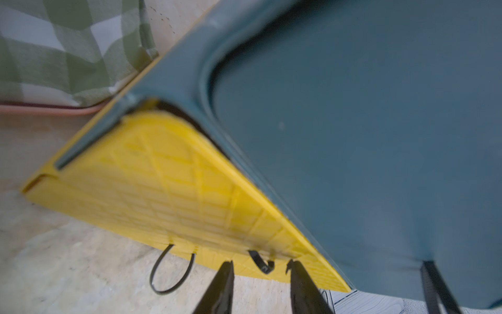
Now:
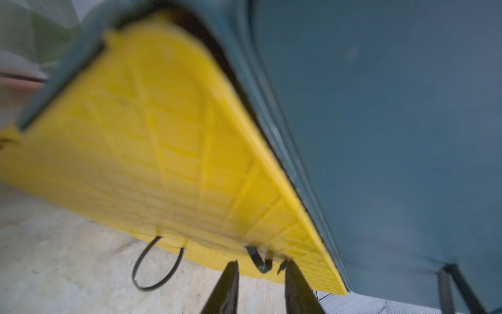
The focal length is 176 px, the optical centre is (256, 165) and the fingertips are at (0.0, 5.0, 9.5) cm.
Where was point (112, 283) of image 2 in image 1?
[134, 280]
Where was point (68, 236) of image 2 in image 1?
[96, 238]
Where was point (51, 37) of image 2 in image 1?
[80, 71]
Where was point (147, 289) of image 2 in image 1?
[164, 293]
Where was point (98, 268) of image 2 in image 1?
[122, 267]
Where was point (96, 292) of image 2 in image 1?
[121, 288]
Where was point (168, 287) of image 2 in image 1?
[183, 286]
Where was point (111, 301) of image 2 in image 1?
[133, 296]
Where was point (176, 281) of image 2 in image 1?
[190, 280]
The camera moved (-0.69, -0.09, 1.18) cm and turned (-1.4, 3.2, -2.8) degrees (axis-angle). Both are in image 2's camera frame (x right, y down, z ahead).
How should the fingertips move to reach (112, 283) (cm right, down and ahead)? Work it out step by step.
In image 1: (134, 280)
Lens distortion: small
Without the rotation = (134, 280) rotated by (1.4, -3.2, 2.8) degrees = (115, 272)
Parallax in y = 272 - 283 = -11 px
Pixels from centre = 272 - 165 = 107 px
Depth = (focal length * move down - pixels from centre * move ahead) / parallax = (176 * (-0.09) - 107 * 1.18) / (-11) = (-15.84 - 126.26) / (-11) = -142.1 / (-11) = 12.9 cm
Right of the camera ~ -10.7 cm
Down from the camera ~ 8.1 cm
From the fingertips = (right, down, depth) - fingertips = (-10.7, 8.1, 12.9) - (0.0, 5.0, 9.5) = (-10.7, 3.1, 3.4) cm
Between the fingers? no
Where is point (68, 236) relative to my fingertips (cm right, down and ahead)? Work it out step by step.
In image 1: (96, 238)
Lens distortion: small
Without the rotation = (96, 238) rotated by (1.4, -3.2, 2.8) degrees = (75, 228)
Parallax in y = 228 - 236 = -8 px, too small to triangulate
Estimated depth ~ 11.0 cm
Right of the camera ~ -11.9 cm
Down from the camera ~ 4.1 cm
From the fingertips = (right, down, depth) - fingertips = (-11.9, 4.1, 11.0) - (0.0, 5.0, 9.5) = (-11.9, -0.9, 1.5) cm
Between the fingers? no
